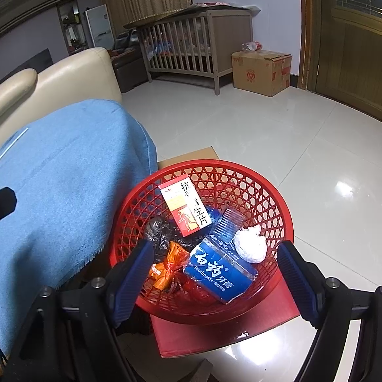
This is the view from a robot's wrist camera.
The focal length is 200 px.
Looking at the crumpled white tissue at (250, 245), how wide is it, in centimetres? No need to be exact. The span of the crumpled white tissue at (250, 245) from edge to edge is 4 cm.
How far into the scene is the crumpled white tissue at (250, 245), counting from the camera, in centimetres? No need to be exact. The camera is separated from the crumpled white tissue at (250, 245) by 27 cm.
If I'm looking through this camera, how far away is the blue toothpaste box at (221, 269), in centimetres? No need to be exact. The camera sees the blue toothpaste box at (221, 269) at a depth of 25 cm.
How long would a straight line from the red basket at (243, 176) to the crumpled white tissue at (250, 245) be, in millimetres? The distance separating the red basket at (243, 176) and the crumpled white tissue at (250, 245) is roughly 111 mm.
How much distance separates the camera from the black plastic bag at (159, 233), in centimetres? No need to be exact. Seen from the camera, the black plastic bag at (159, 233) lies at a depth of 29 cm.
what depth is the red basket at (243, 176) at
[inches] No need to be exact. The red basket at (243, 176) lies at roughly 13 in from the camera.
